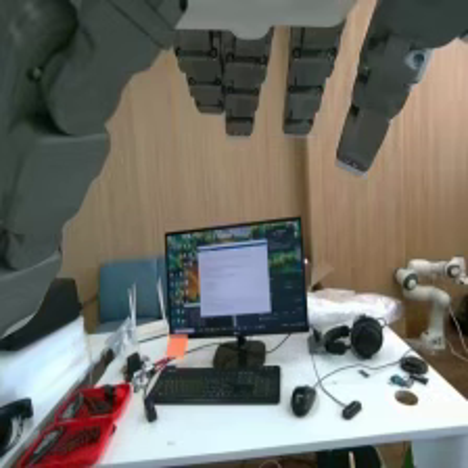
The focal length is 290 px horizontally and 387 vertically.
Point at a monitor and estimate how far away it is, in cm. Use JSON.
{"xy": [241, 281], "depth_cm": 109.4}
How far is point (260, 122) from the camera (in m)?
2.698
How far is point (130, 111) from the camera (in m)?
2.709
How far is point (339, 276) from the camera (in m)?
2.551
